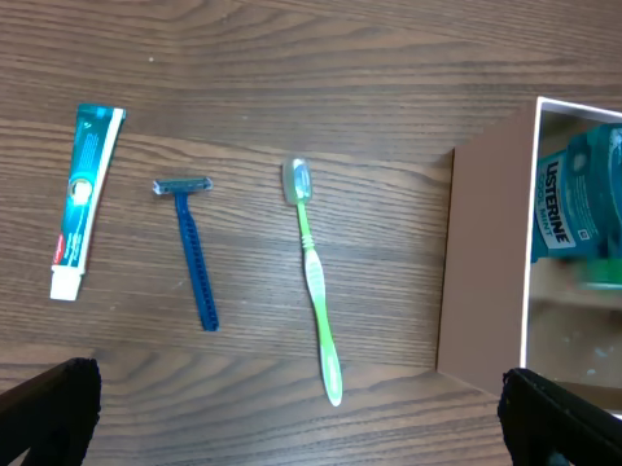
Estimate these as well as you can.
> I want to know the distance between the gripper fingertips and the toothbrush located at <294, 167>.
A) 27.8 in
B) 9.2 in
C) 16.0 in
D) 5.3 in
B) 9.2 in
> I want to know the distance between the gripper fingertips and the bottle located at <614, 181>.
A) 4.5 in
B) 9.0 in
C) 1.1 in
D) 2.3 in
B) 9.0 in
> I want to know the distance between the gripper fingertips and the blue razor located at <180, 188>.
A) 5.4 in
B) 9.3 in
C) 15.9 in
B) 9.3 in
> I want to know the distance between the gripper fingertips and the toothpaste tube located at <99, 118>.
A) 11.2 in
B) 17.3 in
C) 4.7 in
D) 7.3 in
A) 11.2 in
